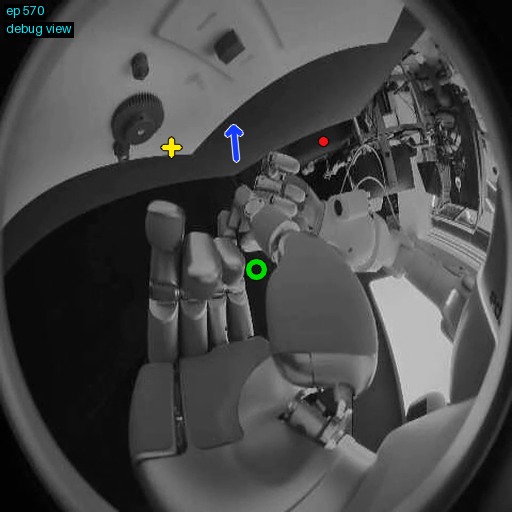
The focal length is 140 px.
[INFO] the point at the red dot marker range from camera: 43.0 in
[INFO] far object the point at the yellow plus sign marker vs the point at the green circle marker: The point at the green circle marker
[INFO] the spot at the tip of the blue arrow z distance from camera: 10.1 in
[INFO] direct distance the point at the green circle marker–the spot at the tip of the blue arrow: 51.7 in
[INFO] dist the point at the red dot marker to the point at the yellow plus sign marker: 54.5 in
